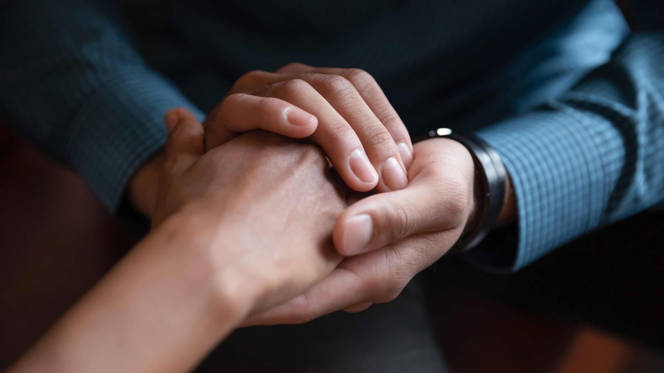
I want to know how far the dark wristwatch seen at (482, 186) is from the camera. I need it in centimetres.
About 30.3 cm.
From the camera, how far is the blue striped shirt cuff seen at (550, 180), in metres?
About 0.327 m.
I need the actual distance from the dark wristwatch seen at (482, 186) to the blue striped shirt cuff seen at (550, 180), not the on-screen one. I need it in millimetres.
About 51 mm.
